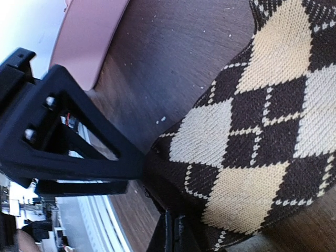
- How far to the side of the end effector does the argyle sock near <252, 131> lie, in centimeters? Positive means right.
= 3
